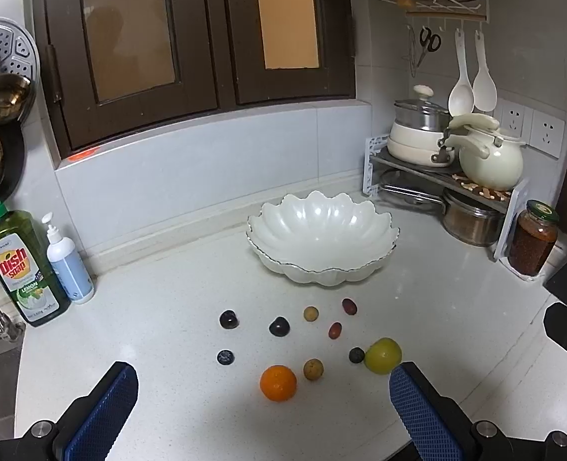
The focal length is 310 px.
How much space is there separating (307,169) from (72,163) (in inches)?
21.16

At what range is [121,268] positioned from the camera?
592 mm

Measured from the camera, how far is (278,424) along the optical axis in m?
0.30

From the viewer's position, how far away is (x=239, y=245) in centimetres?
64.1

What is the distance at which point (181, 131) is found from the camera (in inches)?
22.41

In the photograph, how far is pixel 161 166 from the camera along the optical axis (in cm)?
57.7

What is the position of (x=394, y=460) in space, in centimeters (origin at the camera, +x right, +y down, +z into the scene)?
(13.5, 25.5, 26.2)

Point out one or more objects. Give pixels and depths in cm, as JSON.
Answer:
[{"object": "counter", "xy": [177, 427], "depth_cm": 29.5}, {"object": "rack", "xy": [442, 182], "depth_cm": 60.3}]

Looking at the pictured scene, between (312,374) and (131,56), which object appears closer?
(312,374)

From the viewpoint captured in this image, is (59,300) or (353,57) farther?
(353,57)

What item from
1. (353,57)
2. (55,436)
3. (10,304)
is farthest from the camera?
(353,57)

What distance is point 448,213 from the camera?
64.7 centimetres

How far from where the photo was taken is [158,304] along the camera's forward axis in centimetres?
49.1

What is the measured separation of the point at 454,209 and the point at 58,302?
848mm

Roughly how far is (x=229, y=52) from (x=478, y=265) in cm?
69.8

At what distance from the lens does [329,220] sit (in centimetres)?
66.0

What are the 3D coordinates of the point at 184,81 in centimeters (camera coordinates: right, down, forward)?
(-20.4, -33.0, 58.8)

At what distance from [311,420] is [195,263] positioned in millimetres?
386
